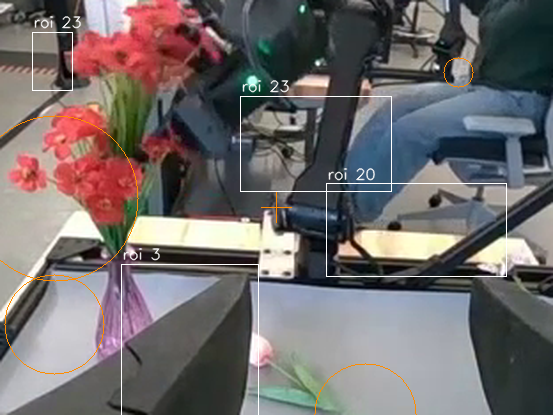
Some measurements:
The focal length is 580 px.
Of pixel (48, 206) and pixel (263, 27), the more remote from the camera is pixel (48, 206).
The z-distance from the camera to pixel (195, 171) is 268cm.
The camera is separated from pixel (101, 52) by 47cm.
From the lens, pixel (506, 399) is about 9cm away.
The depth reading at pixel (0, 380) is 65cm.
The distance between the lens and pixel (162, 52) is 49cm.
